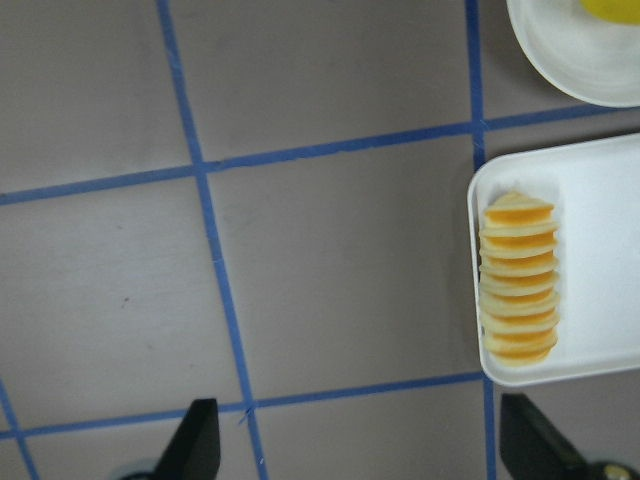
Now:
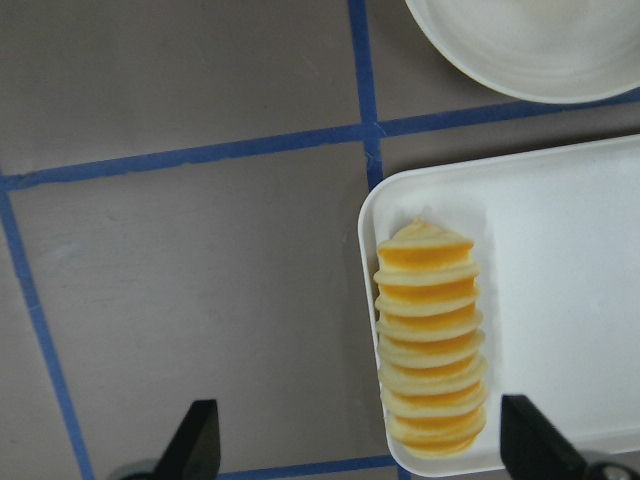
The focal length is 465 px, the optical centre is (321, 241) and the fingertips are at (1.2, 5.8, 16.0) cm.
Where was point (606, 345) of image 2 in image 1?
out of view
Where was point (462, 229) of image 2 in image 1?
[543, 197]
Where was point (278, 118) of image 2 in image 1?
[410, 118]
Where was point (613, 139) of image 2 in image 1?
out of view
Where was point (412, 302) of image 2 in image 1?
[511, 248]
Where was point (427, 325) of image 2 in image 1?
[521, 265]
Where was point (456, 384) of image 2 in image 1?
[540, 308]
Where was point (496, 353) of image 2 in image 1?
[563, 290]
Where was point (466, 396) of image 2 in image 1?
[546, 317]
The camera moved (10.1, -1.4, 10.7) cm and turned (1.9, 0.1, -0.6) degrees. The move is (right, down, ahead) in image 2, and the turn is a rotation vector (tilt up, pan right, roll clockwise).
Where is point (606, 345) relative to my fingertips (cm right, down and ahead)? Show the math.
Match in image 1: out of view, so can't triangulate
Depth: about 31.4 cm
Right of the camera: about 19.4 cm
Down from the camera: about 7.1 cm
Offset = (right, down, depth) - fingertips = (19.4, 7.1, 31.4) - (1.2, 5.8, 16.0) = (18.2, 1.3, 15.4) cm
Between the fingers? no
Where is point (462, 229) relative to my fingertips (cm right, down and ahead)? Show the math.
Match in image 1: (543, 197)
Lens distortion: small
Corrected for the turn = (543, 197) rotated by (-1.9, -0.1, 0.6) degrees = (542, 215)
Parallax in x = 542 - 462 = 80 px
Pixels from centre = 542 - 321 = 221 px
Depth = (focal length * move right - pixels from centre * move ahead) / parallax = (465 * 10.1 - 221 * 10.7) / 80 = (4696.5 - 2364.7) / 80 = 2331.8 / 80 = 29.1 cm
Right of the camera = (x - centre x) * depth / focal length = (462 - 321) * 29.1 / 465 = 8.8 cm
Down from the camera = (y - centre y) * depth / focal length = (229 - 241) * 29.1 / 465 = -0.8 cm
Offset = (right, down, depth) - fingertips = (8.8, -0.8, 29.1) - (1.2, 5.8, 16.0) = (7.6, -6.6, 13.1) cm
Between the fingers? no
